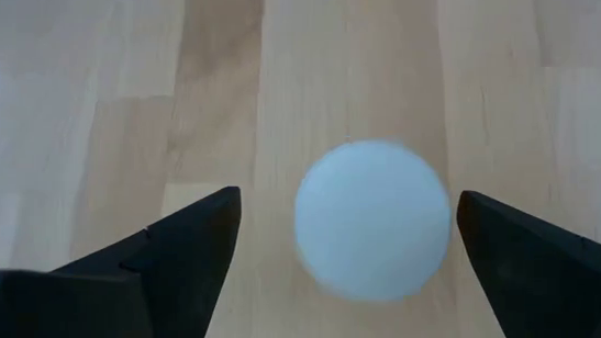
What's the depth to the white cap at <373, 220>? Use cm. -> 10.0
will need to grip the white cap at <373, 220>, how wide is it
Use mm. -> 44
